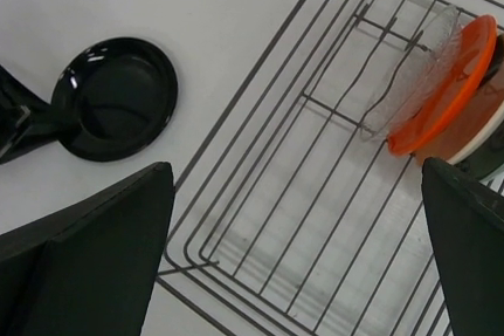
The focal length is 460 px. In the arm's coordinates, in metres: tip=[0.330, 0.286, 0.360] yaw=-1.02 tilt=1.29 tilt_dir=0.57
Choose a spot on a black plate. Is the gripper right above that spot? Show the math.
Black plate: at (119, 88)
Spot straight below the gripper: (342, 263)
Error right in the picture ≈ -0.247 m
Error up in the picture ≈ 0.195 m
Picture right, in the arm's axes = (cos(yaw), sin(yaw)) = (cos(-1.02), sin(-1.02)) = (0.523, -0.852)
Picture up, in the arm's axes = (-sin(yaw), cos(yaw)) = (0.852, 0.523)
Move = error right × picture right + error up × picture up = -0.247 × (0.523, -0.852) + 0.195 × (0.852, 0.523) = (0.037, 0.312) m
Goal = tip + move = (0.330, 0.286) + (0.037, 0.312) = (0.367, 0.598) m
Length of the move = √(0.037² + 0.312²) = 0.314 m
Lined up (within 0.02 m)? 0.314 ≥ 0.02, so no
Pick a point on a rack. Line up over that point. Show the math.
Rack: at (299, 252)
Spot straight below the gripper: (342, 263)
Error right in the picture ≈ -0.041 m
Error up in the picture ≈ 0.012 m
Picture right, in the arm's axes = (cos(yaw), sin(yaw)) = (cos(-1.02), sin(-1.02)) = (0.523, -0.852)
Picture up, in the arm's axes = (-sin(yaw), cos(yaw)) = (0.852, 0.523)
Move = error right × picture right + error up × picture up = -0.041 × (0.523, -0.852) + 0.012 × (0.852, 0.523) = (-0.011, 0.041) m
Goal = tip + move = (0.330, 0.286) + (-0.011, 0.041) = (0.319, 0.327) m
Length of the move = √((-0.011)² + 0.041²) = 0.042 m
Lined up before moving (within 0.02 m)? 0.042 ≥ 0.02, so no
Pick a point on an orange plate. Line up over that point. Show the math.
Orange plate: at (442, 107)
Spot straight below the gripper: (342, 263)
Error right in the picture ≈ 0.091 m
Error up in the picture ≈ 0.107 m
Picture right, in the arm's axes = (cos(yaw), sin(yaw)) = (cos(-1.02), sin(-1.02)) = (0.523, -0.852)
Picture up, in the arm's axes = (-sin(yaw), cos(yaw)) = (0.852, 0.523)
Move = error right × picture right + error up × picture up = 0.091 × (0.523, -0.852) + 0.107 × (0.852, 0.523) = (0.139, -0.022) m
Goal = tip + move = (0.330, 0.286) + (0.139, -0.022) = (0.469, 0.264) m
Length of the move = √(0.139² + (-0.022)²) = 0.141 m
Lined up before moving (within 0.02 m)? 0.141 ≥ 0.02, so no
